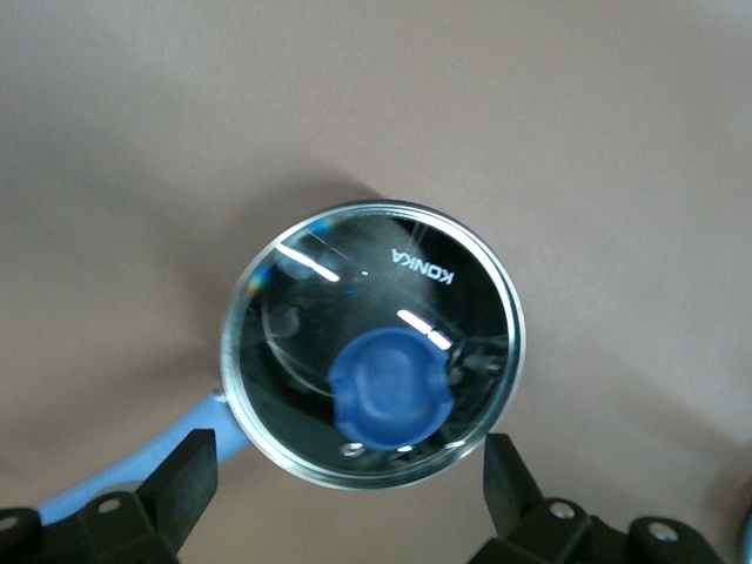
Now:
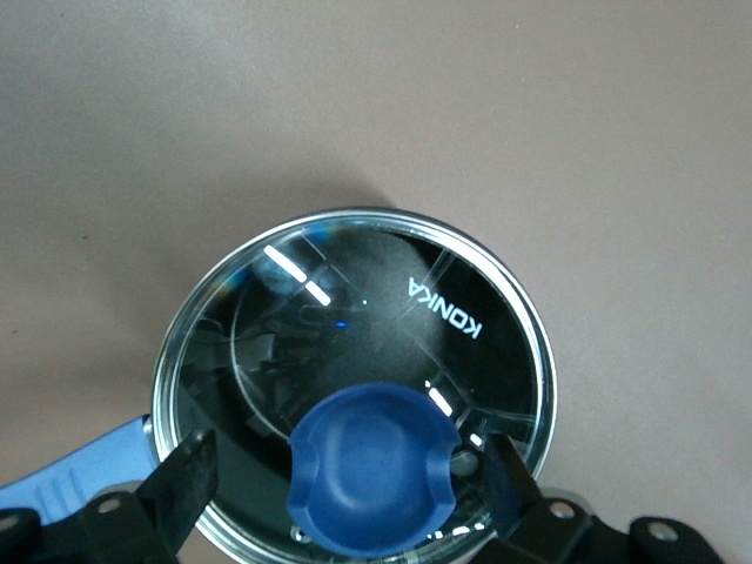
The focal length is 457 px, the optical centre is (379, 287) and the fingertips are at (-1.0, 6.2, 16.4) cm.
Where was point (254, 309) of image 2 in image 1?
[281, 293]
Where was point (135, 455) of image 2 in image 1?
[218, 420]
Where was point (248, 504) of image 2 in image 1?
[305, 443]
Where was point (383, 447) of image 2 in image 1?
[396, 372]
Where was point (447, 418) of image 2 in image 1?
[436, 348]
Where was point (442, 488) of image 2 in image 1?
[441, 392]
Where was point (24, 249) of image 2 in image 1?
[86, 282]
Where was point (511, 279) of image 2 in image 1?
[473, 237]
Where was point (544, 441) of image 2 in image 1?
[519, 353]
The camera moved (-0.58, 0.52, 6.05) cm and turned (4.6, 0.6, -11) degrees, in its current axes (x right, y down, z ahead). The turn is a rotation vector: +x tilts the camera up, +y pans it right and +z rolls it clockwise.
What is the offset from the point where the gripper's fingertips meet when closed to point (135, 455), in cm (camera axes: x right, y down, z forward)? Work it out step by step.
Same point in image 1: (218, 420)
Lens distortion: small
Without the rotation = (218, 420) rotated by (-4.6, -0.6, 11) degrees = (182, 426)
Shift in x = 182 − 135 = 47 px
Pixels from centre = 182 − 379 = -197 px
Depth = (focal length × move right − pixels from centre × move ahead) ÷ shift = (457 × (-0.58) − (-197) × 6.05) ÷ 47 = (-265.06 − (-1191.85)) ÷ 47 = 926.79 ÷ 47 = 19.7 cm
Right of the camera = (x − centre x) × depth ÷ focal length = (135 − 379) × 19.7 ÷ 457 = -10.5 cm
Down from the camera = (y − centre y) × depth ÷ focal length = (455 − 287) × 19.7 ÷ 457 = 7.2 cm
Offset = (right, down, depth) − fingertips = (-10.5, 7.2, 19.7) − (-1.0, 6.2, 16.4) = (-9.5, 1.0, 3.3) cm
Between the fingers? no
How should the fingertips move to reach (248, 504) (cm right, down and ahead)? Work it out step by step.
Same point in image 1: (305, 443)
Lens distortion: small
Without the rotation = (305, 443) rotated by (-4.6, -0.6, 11) degrees = (265, 467)
Shift in y = 467 − 504 = -37 px
Pixels from centre = 467 − 287 = 180 px
Depth = (focal length × move down − pixels from centre × move ahead) ÷ shift = (457 × 0.52 − 180 × 6.05) ÷ (-37) = (237.64 − 1089) ÷ (-37) = -851.36 ÷ (-37) = 23.0 cm
Right of the camera ≈ -6.7 cm
Down from the camera ≈ 11.1 cm
Offset = (right, down, depth) − fingertips = (-6.7, 11.1, 23.0) − (-1.0, 6.2, 16.4) = (-5.7, 4.9, 6.6) cm
Between the fingers? no
